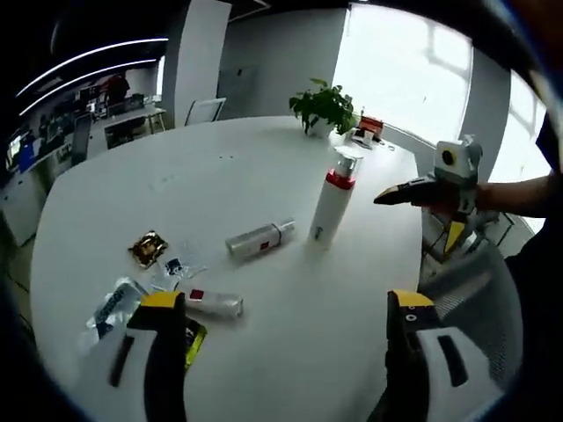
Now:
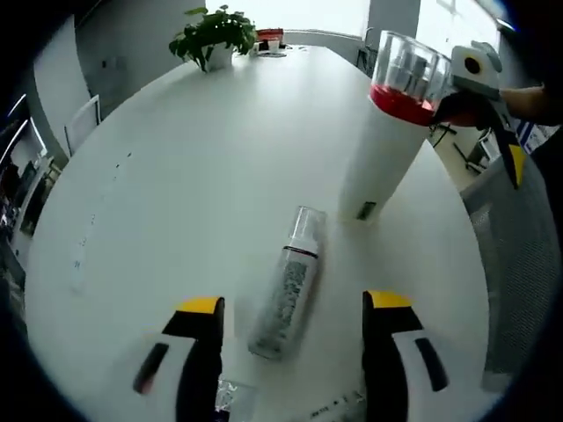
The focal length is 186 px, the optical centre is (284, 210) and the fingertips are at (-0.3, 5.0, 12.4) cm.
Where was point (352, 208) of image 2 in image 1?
[313, 230]
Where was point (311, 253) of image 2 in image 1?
[280, 232]
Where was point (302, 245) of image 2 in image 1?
[279, 227]
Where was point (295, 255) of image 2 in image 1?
[273, 229]
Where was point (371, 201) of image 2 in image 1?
[320, 227]
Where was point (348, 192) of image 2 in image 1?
[314, 220]
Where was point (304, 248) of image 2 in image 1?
[279, 228]
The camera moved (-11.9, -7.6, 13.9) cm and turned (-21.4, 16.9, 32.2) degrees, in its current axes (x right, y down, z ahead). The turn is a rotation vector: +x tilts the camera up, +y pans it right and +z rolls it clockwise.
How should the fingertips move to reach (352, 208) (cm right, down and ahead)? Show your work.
Match in image 1: (313, 230)
Lens distortion: small
Corrected for the turn = (313, 230) rotated by (21.4, -16.9, -32.2) degrees = (247, 159)
Disparity in x = 247 - 352 = -105 px
Pixels from centre = 247 - 284 = -37 px
Depth = (focal length × move right - pixels from centre × move ahead) / disparity = (186 × (-11.9) - (-37) × 13.9) / (-105) = (-2213.4 - (-514.3)) / (-105) = -1699.1 / (-105) = 16.2 cm
Right of the camera ≈ 6.2 cm
Down from the camera ≈ -0.1 cm
From the fingertips = (right, down, depth) - fingertips = (6.2, -0.1, 16.2) - (-0.3, 5.0, 12.4) = (6.5, -5.1, 3.8) cm
Would the fingertips close on that exact spot? no
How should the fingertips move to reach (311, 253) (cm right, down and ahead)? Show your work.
Match in image 1: (280, 232)
Lens distortion: small
Corrected for the turn = (280, 232) rotated by (21.4, -16.9, -32.2) degrees = (218, 179)
Disparity in x = 218 - 311 = -93 px
Pixels from centre = 218 - 284 = -66 px
Depth = (focal length × move right - pixels from centre × move ahead) / disparity = (186 × (-11.9) - (-66) × 13.9) / (-93) = (-2213.4 - (-917.4)) / (-93) = -1296 / (-93) = 13.9 cm
Right of the camera = (x - centre x) × depth / focal length = (311 - 284) × 13.9 / 186 = 2.0 cm
Down from the camera = (y - centre y) × depth / focal length = (253 - 210) × 13.9 / 186 = 3.2 cm
From the fingertips = (right, down, depth) - fingertips = (2.0, 3.2, 13.9) - (-0.3, 5.0, 12.4) = (2.3, -1.8, 1.5) cm
Would the fingertips close on that exact spot? maybe
